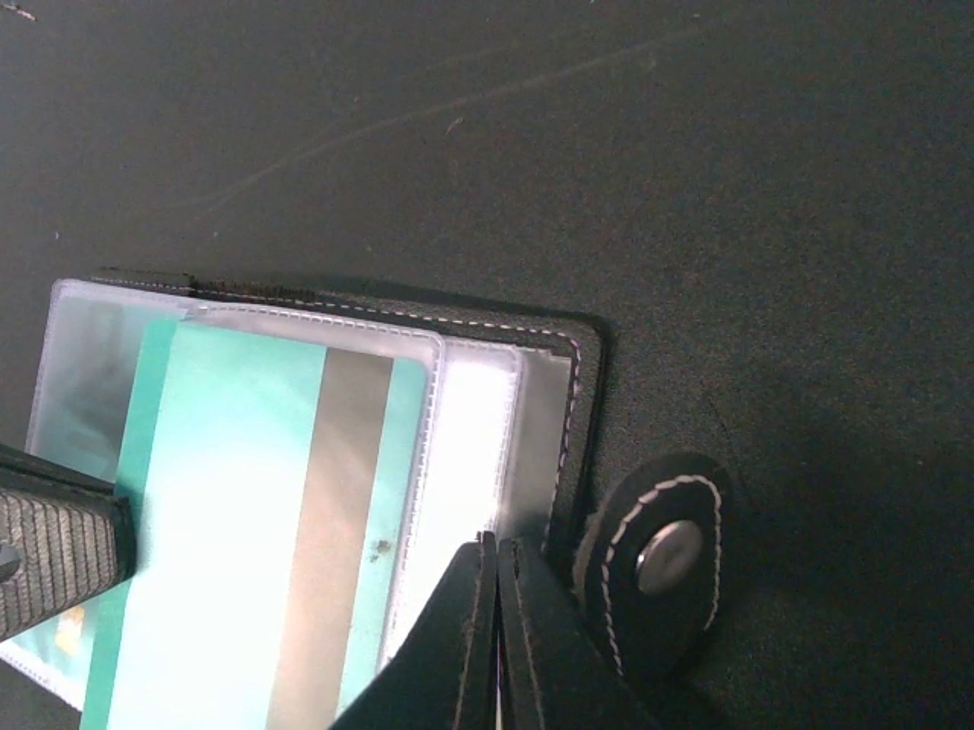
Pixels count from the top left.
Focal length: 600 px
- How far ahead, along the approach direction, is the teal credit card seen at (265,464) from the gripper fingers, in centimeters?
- Approx. 1.2 cm.
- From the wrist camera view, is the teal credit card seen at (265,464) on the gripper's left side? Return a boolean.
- True
